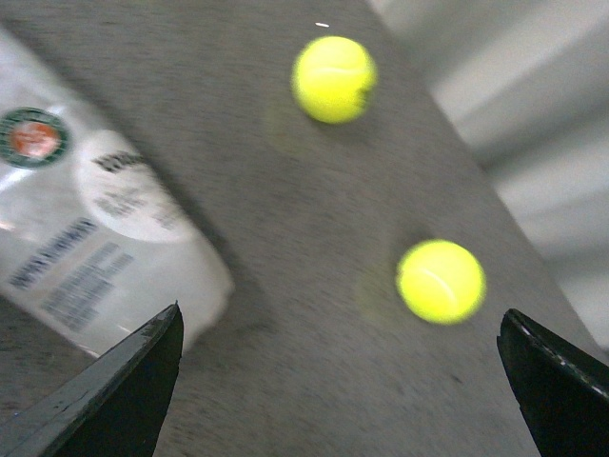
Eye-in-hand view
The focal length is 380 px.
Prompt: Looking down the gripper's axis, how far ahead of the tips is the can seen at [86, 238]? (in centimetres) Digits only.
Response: 6.7

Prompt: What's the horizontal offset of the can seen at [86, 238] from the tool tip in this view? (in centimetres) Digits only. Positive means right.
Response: -10.5

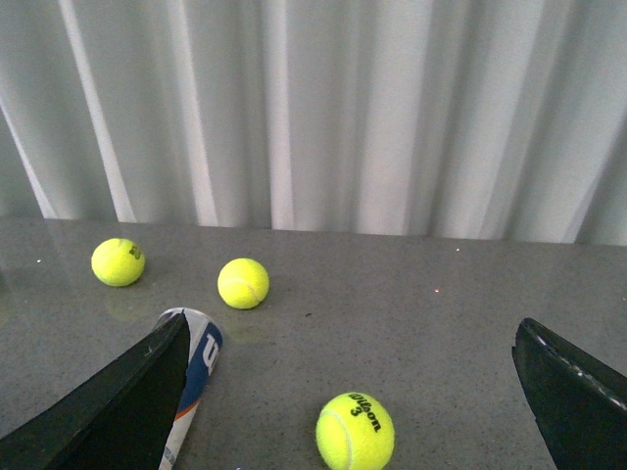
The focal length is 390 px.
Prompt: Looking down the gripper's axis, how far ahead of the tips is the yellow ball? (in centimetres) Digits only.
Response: 12.2

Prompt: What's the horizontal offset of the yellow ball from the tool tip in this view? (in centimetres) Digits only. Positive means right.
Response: 2.6

